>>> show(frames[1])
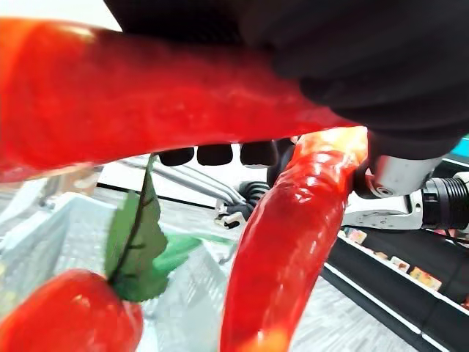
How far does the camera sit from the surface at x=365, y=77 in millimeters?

Approx. 52 mm

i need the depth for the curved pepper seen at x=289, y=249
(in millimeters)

Approx. 121 mm

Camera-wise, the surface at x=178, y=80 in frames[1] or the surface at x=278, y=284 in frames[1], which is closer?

The surface at x=178, y=80 in frames[1]

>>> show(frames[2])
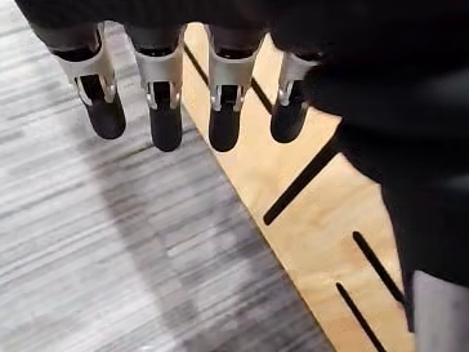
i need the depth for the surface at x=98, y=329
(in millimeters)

Approx. 528 mm

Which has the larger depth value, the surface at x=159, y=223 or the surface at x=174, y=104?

The surface at x=159, y=223

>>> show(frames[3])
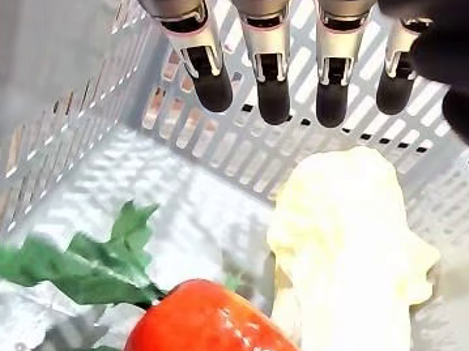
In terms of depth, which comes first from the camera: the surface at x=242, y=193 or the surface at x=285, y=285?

The surface at x=285, y=285

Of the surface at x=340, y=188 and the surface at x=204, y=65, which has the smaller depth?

The surface at x=204, y=65

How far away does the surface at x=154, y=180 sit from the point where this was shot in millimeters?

Approx. 327 mm

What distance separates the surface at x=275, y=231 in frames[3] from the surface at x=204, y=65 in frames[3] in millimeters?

Approx. 132 mm

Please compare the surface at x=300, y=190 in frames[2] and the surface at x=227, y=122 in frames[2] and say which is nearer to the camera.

The surface at x=227, y=122 in frames[2]

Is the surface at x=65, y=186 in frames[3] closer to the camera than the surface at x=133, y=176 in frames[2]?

Yes

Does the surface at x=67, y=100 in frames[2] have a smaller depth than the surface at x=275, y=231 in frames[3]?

No

